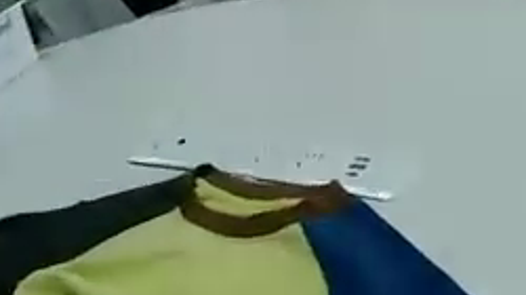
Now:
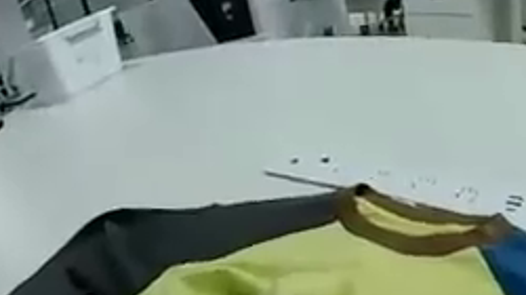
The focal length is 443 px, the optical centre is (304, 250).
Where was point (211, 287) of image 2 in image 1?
[53, 292]
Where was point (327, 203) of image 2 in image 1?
[172, 189]
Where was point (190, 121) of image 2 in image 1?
[81, 112]
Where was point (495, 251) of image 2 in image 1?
[319, 225]
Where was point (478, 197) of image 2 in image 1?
[322, 162]
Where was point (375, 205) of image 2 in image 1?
[214, 186]
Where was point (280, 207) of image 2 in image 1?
[133, 198]
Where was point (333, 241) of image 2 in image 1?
[165, 230]
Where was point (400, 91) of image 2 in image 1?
[277, 54]
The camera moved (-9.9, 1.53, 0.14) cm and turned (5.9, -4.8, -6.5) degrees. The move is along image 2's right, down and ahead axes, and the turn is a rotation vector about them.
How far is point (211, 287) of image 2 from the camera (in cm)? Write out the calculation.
Match in image 1: (53, 292)
Lens distortion: too large to triangulate
Estimated depth ≈ 27.5 cm
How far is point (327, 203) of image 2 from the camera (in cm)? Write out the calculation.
Match in image 1: (172, 189)
Lens distortion: too large to triangulate
Estimated depth ≈ 38.7 cm
